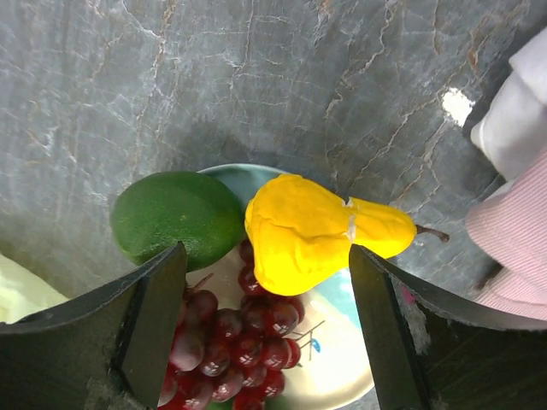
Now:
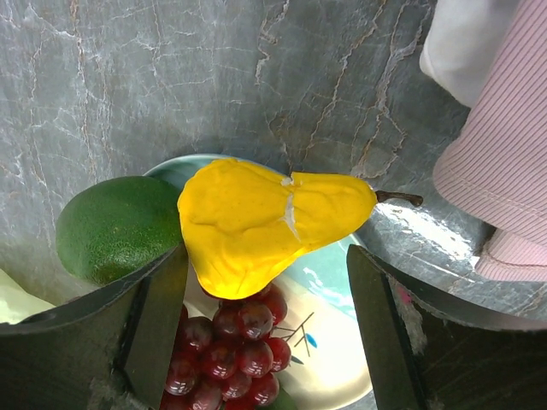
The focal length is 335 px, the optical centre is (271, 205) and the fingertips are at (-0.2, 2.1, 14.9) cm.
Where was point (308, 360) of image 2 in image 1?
[308, 364]
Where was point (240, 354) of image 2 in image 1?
[265, 347]
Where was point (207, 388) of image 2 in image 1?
[232, 374]
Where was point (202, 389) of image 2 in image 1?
[229, 375]
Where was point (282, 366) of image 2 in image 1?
[292, 364]
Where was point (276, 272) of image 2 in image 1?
[323, 278]
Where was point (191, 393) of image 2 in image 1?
[220, 376]
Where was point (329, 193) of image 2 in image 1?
[384, 219]
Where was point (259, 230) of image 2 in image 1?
[327, 239]
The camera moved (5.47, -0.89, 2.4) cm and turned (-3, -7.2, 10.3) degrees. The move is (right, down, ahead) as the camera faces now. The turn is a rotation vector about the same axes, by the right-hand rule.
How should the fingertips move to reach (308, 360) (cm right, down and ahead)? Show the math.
In image 1: (308, 364)
Lens distortion: small
With the camera's turn undone = (308, 364) rotated by (3, 7.2, -10.3) degrees = (377, 334)
Disparity in x = 377 - 308 = 69 px
Pixels from centre = 377 - 271 = 106 px
Depth = (focal length * move right - pixels from centre * move ahead) / disparity = (335 * 5.47 - 106 * 2.4) / 69 = (1832.45 - 254.4) / 69 = 1578.05 / 69 = 22.9 cm
Right of the camera = (x - centre x) * depth / focal length = (308 - 271) * 22.9 / 335 = 2.5 cm
Down from the camera = (y - centre y) * depth / focal length = (360 - 205) * 22.9 / 335 = 10.6 cm
Offset = (right, down, depth) - fingertips = (2.5, 10.6, 22.9) - (-0.2, 2.1, 14.9) = (2.7, 8.5, 8.0) cm
Between the fingers? no
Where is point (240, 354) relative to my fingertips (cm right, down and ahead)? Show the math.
In image 1: (265, 347)
Lens distortion: small
With the camera's turn undone = (265, 347) rotated by (3, 7.2, -10.3) degrees = (330, 323)
Disparity in x = 330 - 240 = 90 px
Pixels from centre = 330 - 271 = 59 px
Depth = (focal length * move right - pixels from centre * move ahead) / disparity = (335 * 5.47 - 59 * 2.4) / 90 = (1832.45 - 141.6) / 90 = 1690.85 / 90 = 18.8 cm
Right of the camera = (x - centre x) * depth / focal length = (240 - 271) * 18.8 / 335 = -1.7 cm
Down from the camera = (y - centre y) * depth / focal length = (354 - 205) * 18.8 / 335 = 8.4 cm
Offset = (right, down, depth) - fingertips = (-1.7, 8.4, 18.8) - (-0.2, 2.1, 14.9) = (-1.5, 6.3, 3.9) cm
Between the fingers? no
